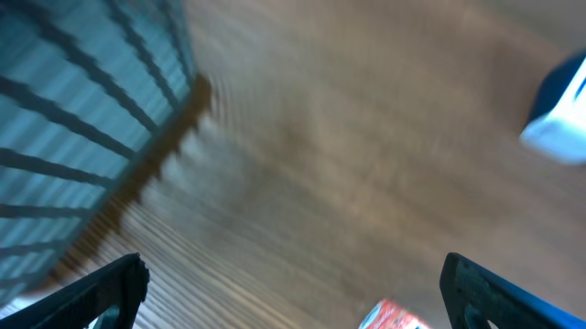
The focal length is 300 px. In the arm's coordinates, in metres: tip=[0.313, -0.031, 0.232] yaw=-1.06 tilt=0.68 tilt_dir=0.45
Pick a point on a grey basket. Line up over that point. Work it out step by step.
Grey basket: at (98, 68)
Going straight down, the gripper lands at: (279, 241)
Error right in the image ≈ -0.126 m
Error up in the image ≈ 0.117 m
Image right, in the arm's axes = (cos(yaw), sin(yaw)) = (cos(-1.06), sin(-1.06)) = (0.489, -0.872)
Image up, in the arm's axes = (-sin(yaw), cos(yaw)) = (0.872, 0.489)
Move = error right · image right + error up · image up = -0.126 · (0.489, -0.872) + 0.117 · (0.872, 0.489) = (0.040, 0.167) m
Target = tip + move = (0.313, -0.031) + (0.040, 0.167) = (0.353, 0.136) m
Length of the move = √(0.040² + 0.167²) = 0.172 m
Lined up already (within 0.02 m)? 0.172 ≥ 0.02, so no
